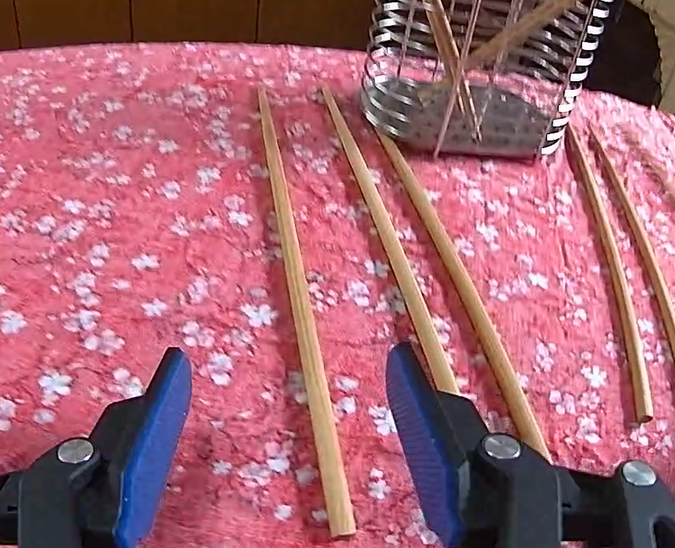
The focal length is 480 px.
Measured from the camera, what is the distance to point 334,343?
174mm

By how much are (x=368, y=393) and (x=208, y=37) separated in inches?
53.29

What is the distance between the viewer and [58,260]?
0.17 meters

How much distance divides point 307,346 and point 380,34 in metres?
0.19

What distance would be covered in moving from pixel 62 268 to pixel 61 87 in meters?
0.18

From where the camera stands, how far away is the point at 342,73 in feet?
1.08

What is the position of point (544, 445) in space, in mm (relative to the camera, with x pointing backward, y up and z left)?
(-149, -60, -72)

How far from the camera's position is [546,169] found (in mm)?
286

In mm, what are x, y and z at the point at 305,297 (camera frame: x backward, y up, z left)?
(-180, -9, 12)

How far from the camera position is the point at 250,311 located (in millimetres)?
177

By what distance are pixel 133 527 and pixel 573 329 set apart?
0.19 metres

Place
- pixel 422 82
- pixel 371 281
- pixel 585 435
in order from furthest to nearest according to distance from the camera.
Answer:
pixel 422 82, pixel 371 281, pixel 585 435

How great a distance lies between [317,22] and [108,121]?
3.917 ft

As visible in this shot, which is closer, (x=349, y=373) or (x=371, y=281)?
(x=349, y=373)

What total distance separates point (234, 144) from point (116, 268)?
0.10m

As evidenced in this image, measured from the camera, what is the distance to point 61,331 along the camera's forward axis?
0.15 meters

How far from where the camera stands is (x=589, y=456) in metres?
0.15

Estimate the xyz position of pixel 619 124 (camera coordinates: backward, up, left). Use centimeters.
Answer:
(-37.2, 12.9, -26.3)

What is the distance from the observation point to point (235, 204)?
216mm

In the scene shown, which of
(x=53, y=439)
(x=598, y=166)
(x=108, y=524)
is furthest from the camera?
(x=598, y=166)

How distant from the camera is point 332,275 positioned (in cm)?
19.6

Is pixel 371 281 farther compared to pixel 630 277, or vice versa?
pixel 630 277

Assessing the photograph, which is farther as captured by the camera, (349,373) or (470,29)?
(470,29)
